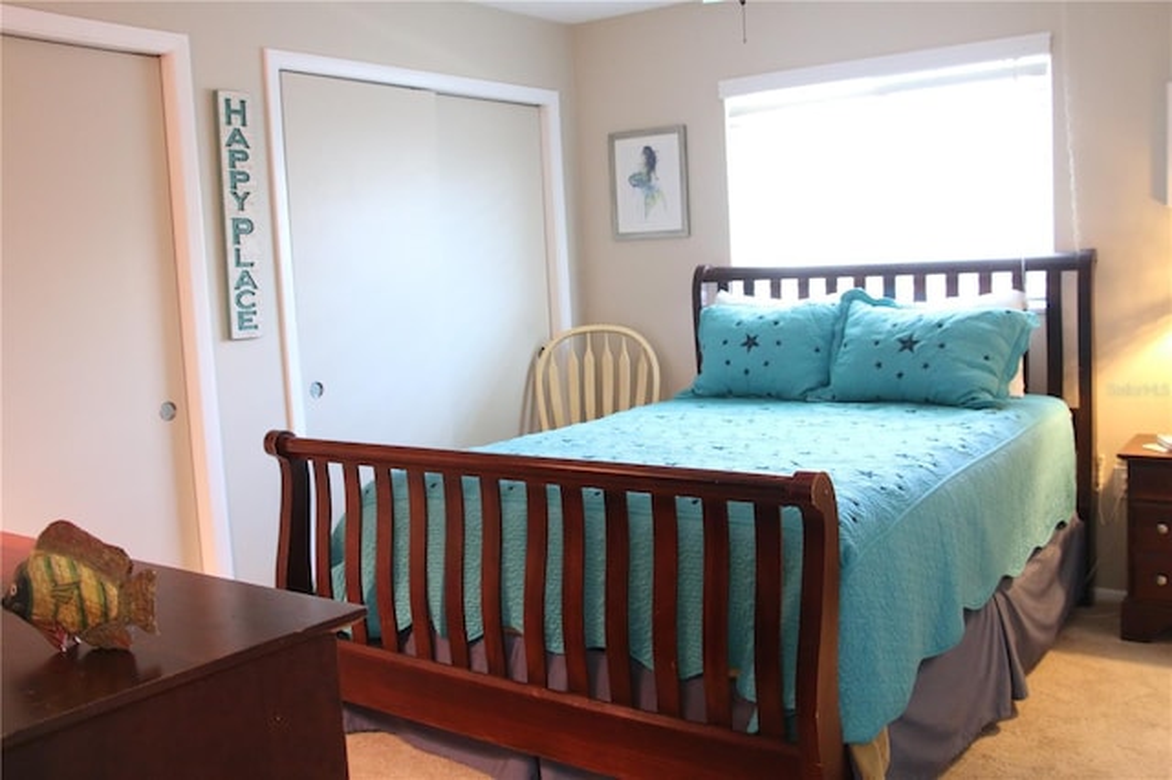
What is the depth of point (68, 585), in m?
1.095
